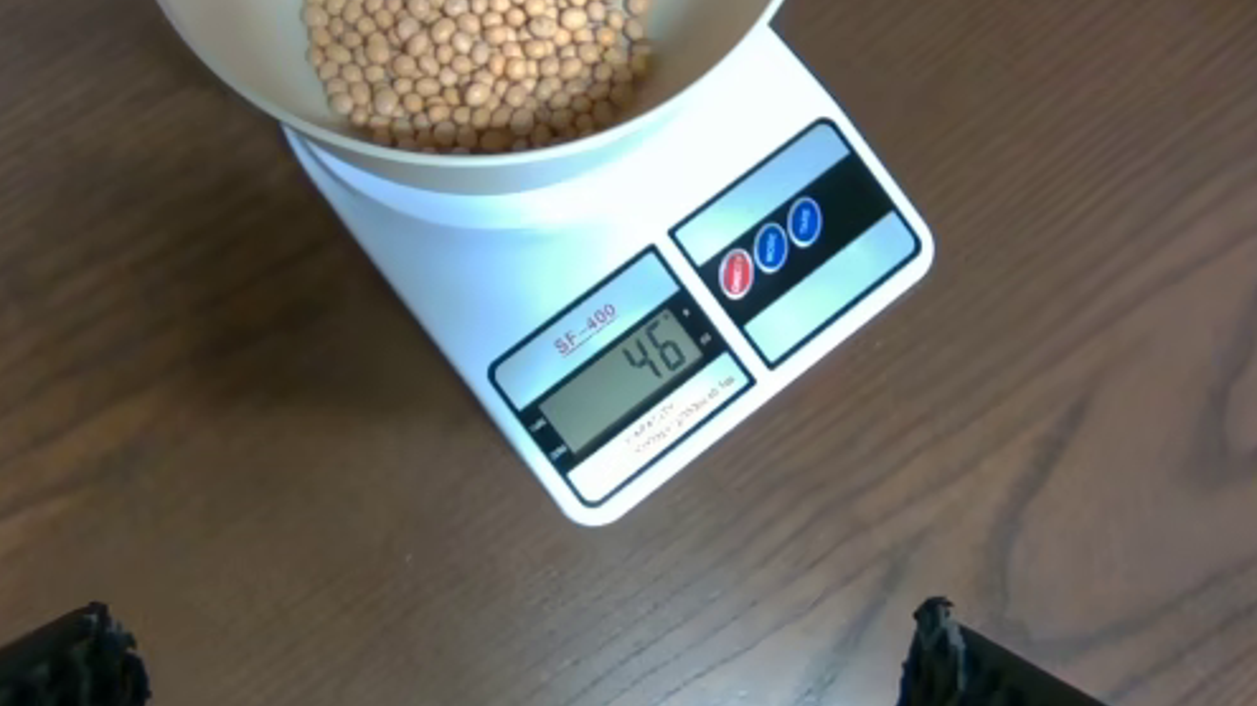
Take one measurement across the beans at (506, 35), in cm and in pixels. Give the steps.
Real size ≈ 10.1 cm
Edge pixels: (308, 35), (646, 35)
Apparent size = 646 - 308 = 338 px
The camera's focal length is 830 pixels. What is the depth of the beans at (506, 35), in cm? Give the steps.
Depth = focal length × real size / apparent size = 830 × 10.1 / 338 = 24.8 cm
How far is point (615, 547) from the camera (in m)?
0.266
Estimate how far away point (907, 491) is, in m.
0.270
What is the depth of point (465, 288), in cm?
25.7
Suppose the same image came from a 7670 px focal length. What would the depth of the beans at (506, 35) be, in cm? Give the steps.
Depth = focal length × real size / apparent size = 7670 × 10.1 / 338 = 229.2 cm
